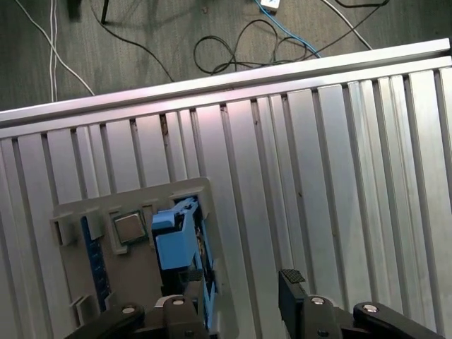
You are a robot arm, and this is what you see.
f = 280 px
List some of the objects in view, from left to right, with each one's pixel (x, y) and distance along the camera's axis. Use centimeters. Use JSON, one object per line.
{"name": "blue plastic part", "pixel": [94, 253], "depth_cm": 34.6}
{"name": "square computer chip", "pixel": [130, 228], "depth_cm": 34.7}
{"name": "blue plastic part", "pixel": [174, 229], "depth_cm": 20.8}

